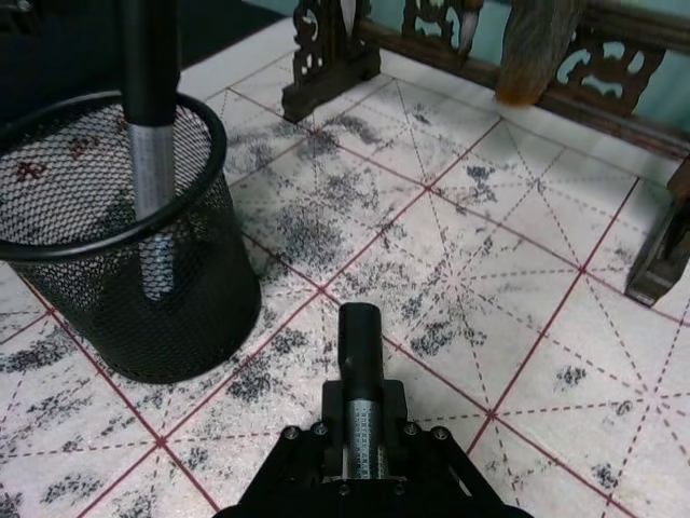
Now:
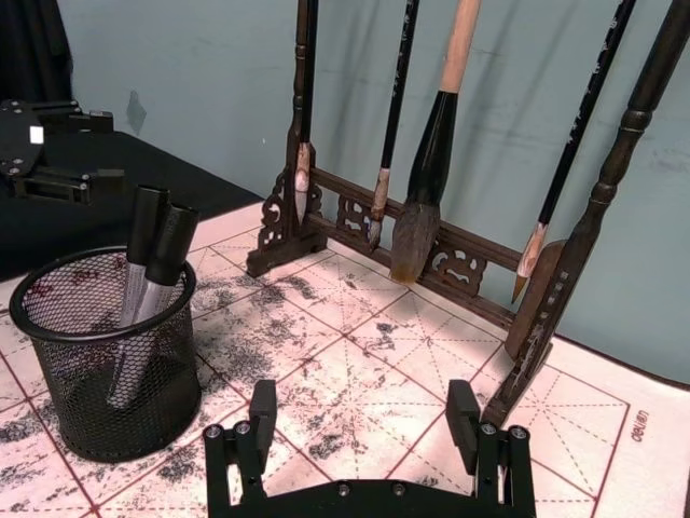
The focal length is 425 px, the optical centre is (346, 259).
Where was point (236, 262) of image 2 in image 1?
[268, 105]
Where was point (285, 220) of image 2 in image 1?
[325, 36]
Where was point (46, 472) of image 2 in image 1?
[94, 400]
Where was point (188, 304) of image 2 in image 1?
[221, 171]
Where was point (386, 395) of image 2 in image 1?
[498, 264]
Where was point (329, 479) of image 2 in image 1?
[445, 382]
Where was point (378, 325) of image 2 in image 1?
[469, 170]
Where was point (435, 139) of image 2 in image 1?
out of view
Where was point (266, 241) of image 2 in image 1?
[304, 69]
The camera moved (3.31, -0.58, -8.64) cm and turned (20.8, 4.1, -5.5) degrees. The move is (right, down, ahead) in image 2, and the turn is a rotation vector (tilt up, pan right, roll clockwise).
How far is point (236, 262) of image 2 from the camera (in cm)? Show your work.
In image 1: (268, 105)
Lens distortion: small
Without the rotation = (268, 105) rotated by (-20.8, -4.1, 5.5) degrees = (249, 257)
Shift in x = 249 - 236 = 13 px
Pixels from centre = 249 - 346 = -97 px
Depth = (focal length * move right - pixels from centre * move ahead) / shift = (425 * 3.31 - (-97) * (-8.64)) / 13 = (1406.75 - 838.08) / 13 = 568.67 / 13 = 43.7 cm
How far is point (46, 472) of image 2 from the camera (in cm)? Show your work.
In image 1: (94, 400)
Lens distortion: small
Without the rotation = (94, 400) rotated by (-20.8, -4.1, 5.5) degrees = (-36, 583)
Shift in y = 583 - 472 = 111 px
Pixels from centre = 583 - 259 = 324 px
Depth = (focal length * move down - pixels from centre * move ahead) / shift = (425 * (-0.58) - 324 * (-8.64)) / 111 = (-246.5 - (-2799.36)) / 111 = 2552.86 / 111 = 23.0 cm
